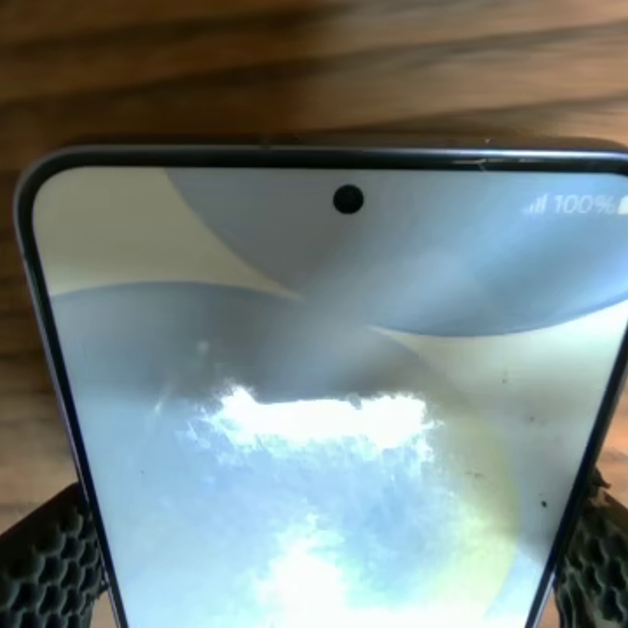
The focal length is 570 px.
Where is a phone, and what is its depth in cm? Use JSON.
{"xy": [344, 314], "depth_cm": 6.7}
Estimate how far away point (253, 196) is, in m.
0.061
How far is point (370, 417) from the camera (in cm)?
7.5
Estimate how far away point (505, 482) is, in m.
0.081
